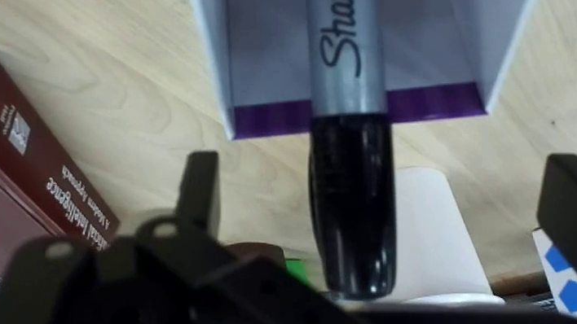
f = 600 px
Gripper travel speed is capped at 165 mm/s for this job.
Operator: Taking depth into account, what's the distance between pixel (413, 7) and the marker at (344, 62)? Measure in cm. Roughly is fine. Say it as you would aloud.
Robot: six centimetres
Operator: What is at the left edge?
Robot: a dark red book
Operator: How much distance lies between pixel (524, 51) and pixel (216, 257), point to point? Measure in cm. Roughly is fine. Say it as you would aloud.
Robot: twenty-four centimetres
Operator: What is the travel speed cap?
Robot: 165 mm/s
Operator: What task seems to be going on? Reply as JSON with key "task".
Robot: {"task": "moving a marker into or out of an open box"}
Operator: Where along the depth axis is the marker at (344, 62), counting from the camera? Measure in cm. Roughly is fine. Say it as you would aloud.
Robot: sixteen centimetres
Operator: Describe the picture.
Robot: A silver Sharpie marker with a black cap is seen between dark gripper fingers, over a white open box with a purple edge on a light wooden surface, with a dark red book and other items around it.
